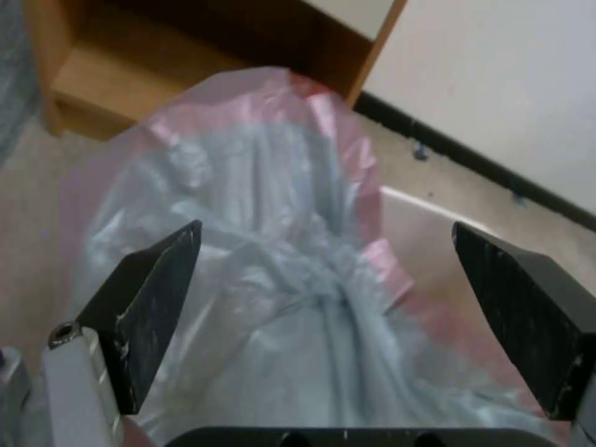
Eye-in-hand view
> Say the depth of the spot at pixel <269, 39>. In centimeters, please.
66.0 centimeters
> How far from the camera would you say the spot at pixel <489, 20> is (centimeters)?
66.2 centimeters
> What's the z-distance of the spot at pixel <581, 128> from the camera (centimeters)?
85.0 centimeters
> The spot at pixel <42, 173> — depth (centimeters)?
41.2 centimeters
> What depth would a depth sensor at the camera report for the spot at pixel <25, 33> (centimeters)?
49.2 centimeters
